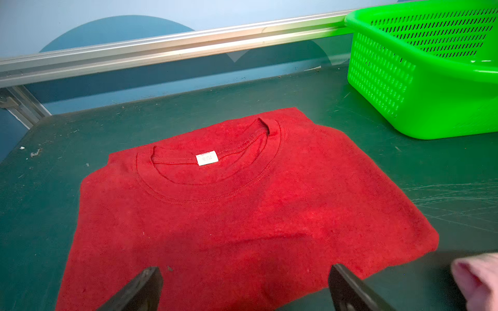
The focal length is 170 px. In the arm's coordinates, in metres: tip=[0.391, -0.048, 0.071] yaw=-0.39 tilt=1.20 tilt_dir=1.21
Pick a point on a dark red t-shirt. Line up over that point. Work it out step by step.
Dark red t-shirt: pixel (244, 226)
Where the gripper would land: (251, 279)
Gap right in the image: about -0.006 m
Gap up in the image: about 0.041 m
Image right, in the arm's axes = (cos(yaw), sin(yaw)) = (cos(-0.39), sin(-0.39)) = (0.925, -0.380)
Image up, in the arm's axes = (-sin(yaw), cos(yaw)) = (0.380, 0.925)
Move = gap right * image right + gap up * image up = -0.006 * (0.925, -0.380) + 0.041 * (0.380, 0.925) = (0.010, 0.040) m
Goal = tip + move = (0.391, -0.048) + (0.010, 0.040) = (0.401, -0.008) m
Distance to move = sqrt(0.010^2 + 0.040^2) = 0.041 m
Lined up before the move (within 0.02 m)? 0.041 >= 0.02, so no
